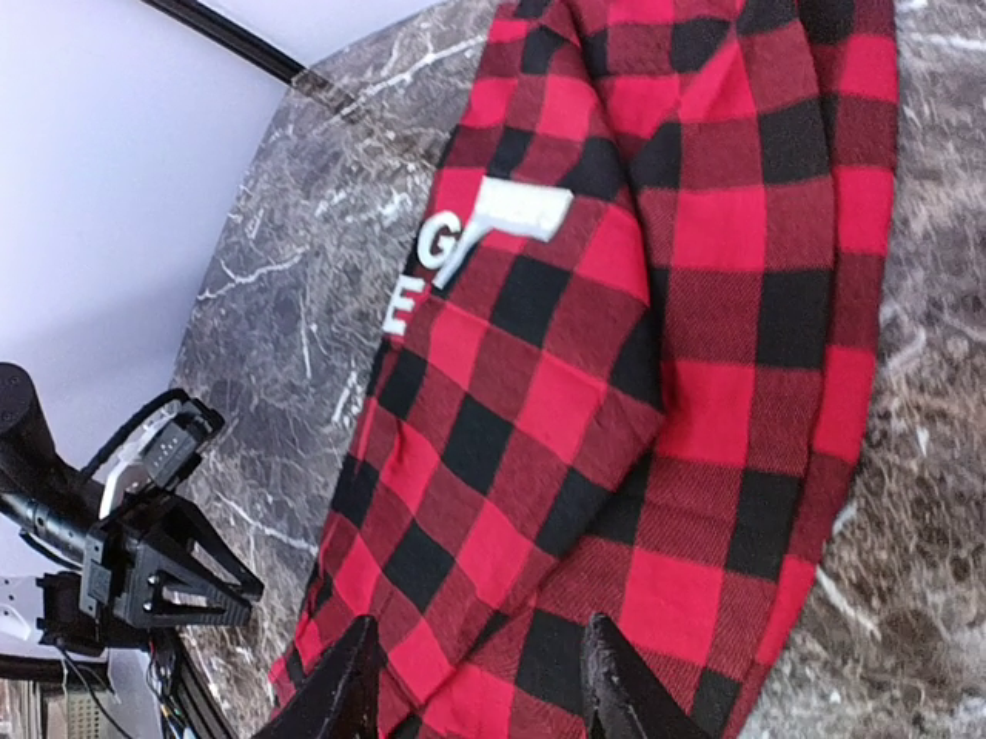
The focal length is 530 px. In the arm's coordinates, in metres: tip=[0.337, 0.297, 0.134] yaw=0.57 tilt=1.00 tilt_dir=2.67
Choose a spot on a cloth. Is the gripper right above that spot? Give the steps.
Cloth: at (694, 354)
Spot straight below the gripper: (667, 594)
Offset right in the picture ≈ 0.021 m
Offset up in the picture ≈ 0.090 m
Picture right, in the arm's axes = (cos(yaw), sin(yaw)) = (cos(0.57), sin(0.57)) = (0.842, 0.540)
Picture up, in the arm's axes = (-sin(yaw), cos(yaw)) = (-0.540, 0.842)
Move = offset right × picture right + offset up × picture up = 0.021 × (0.842, 0.540) + 0.090 × (-0.540, 0.842) = (-0.031, 0.087) m
Target = tip + move = (0.337, 0.297) + (-0.031, 0.087) = (0.306, 0.384) m
Distance to move = √((-0.031)² + 0.087²) = 0.092 m
Lined up (within 0.02 m)? 0.092 ≥ 0.02, so no
